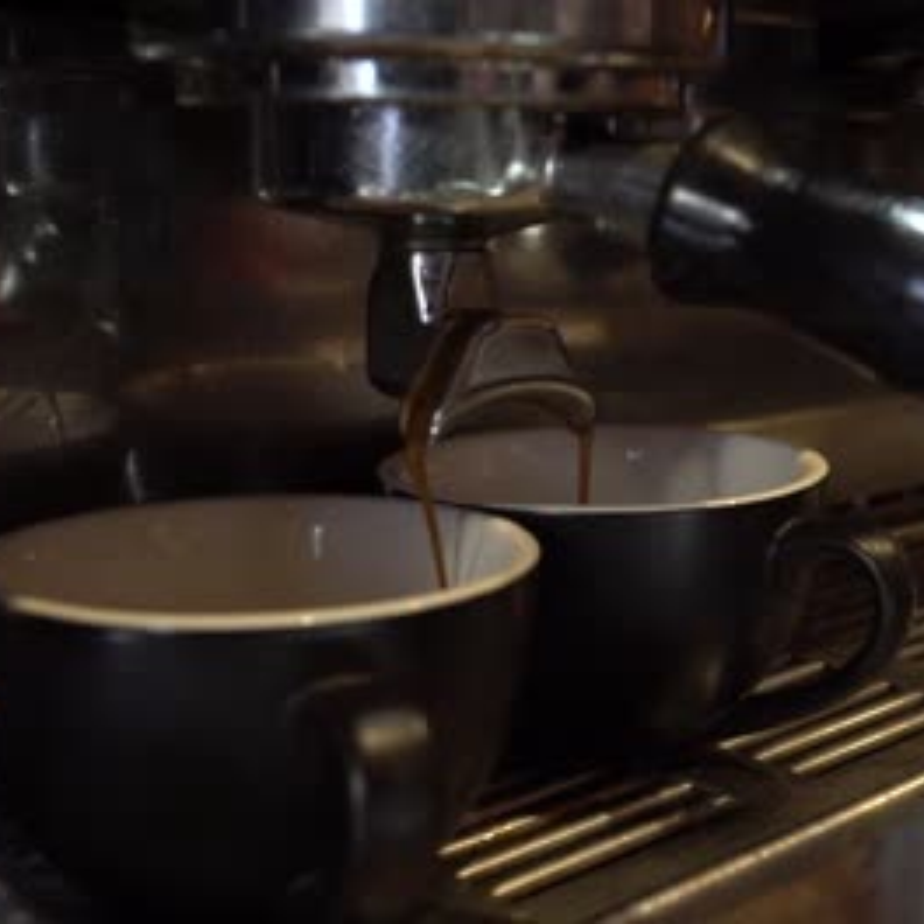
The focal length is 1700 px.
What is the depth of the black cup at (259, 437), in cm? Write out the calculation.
Endpoints: (125, 426), (398, 416)
Real span ≈ 8.0 cm
Apparent span = √((398 - 125)² + (426 - 416)²) = 273 px
Distance from the camera = focal length · real span / apparent span = 1700 · 8.0 / 273 = 49.8 cm
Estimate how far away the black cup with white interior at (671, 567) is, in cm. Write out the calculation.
Endpoints: (432, 451), (904, 637)
Real span ≈ 11.3 cm
Apparent span = √((904 - 432)² + (637 - 451)²) = 507 px
Distance from the camera = focal length · real span / apparent span = 1700 · 11.3 / 507 = 37.9 cm
